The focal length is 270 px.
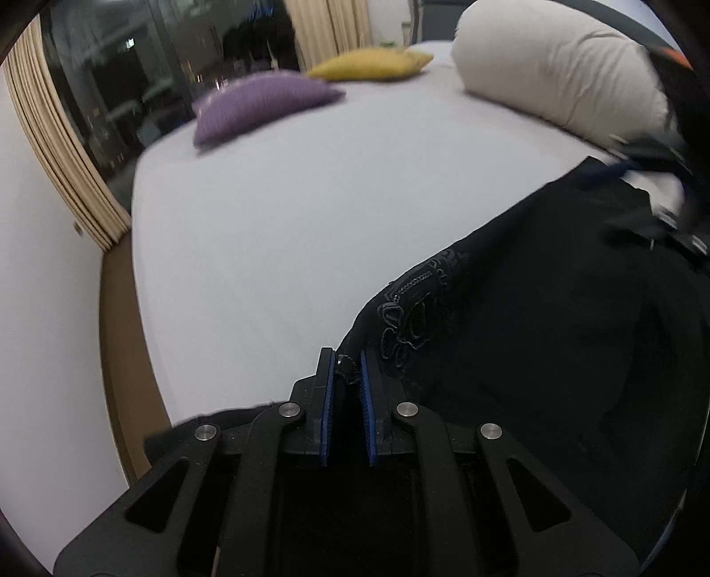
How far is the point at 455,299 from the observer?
0.189 meters

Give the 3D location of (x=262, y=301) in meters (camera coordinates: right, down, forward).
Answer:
(-0.087, 0.008, 0.264)

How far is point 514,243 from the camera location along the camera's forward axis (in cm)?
21.6

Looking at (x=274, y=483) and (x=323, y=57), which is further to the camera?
(x=323, y=57)

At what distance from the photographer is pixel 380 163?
39.5 cm

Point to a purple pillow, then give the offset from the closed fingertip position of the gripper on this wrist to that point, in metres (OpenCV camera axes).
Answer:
[262, 106], offset (-0.234, -0.533, 0.449)

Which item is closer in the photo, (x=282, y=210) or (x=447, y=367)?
(x=447, y=367)

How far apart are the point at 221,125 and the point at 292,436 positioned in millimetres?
770

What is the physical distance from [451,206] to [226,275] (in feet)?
0.926

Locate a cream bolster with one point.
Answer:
(559, 71)

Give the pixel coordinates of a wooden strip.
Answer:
[119,333]

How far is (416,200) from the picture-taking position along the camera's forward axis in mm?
326

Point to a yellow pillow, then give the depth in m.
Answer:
(368, 64), 0.749 m

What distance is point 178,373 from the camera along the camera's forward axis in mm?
227

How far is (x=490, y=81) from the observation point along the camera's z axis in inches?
19.36

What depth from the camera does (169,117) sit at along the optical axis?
5.815ft

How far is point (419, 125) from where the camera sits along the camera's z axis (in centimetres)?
48.7

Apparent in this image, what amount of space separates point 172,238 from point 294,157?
0.257 metres

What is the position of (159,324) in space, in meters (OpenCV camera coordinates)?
(-0.227, 0.036, 0.268)

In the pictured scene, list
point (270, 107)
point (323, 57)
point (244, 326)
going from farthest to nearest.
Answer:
point (323, 57)
point (270, 107)
point (244, 326)

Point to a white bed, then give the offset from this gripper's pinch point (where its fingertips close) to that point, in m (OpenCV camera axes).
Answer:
[310, 199], offset (-0.054, -0.163, 0.226)

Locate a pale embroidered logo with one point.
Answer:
(412, 310)

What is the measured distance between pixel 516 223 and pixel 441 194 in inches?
5.07
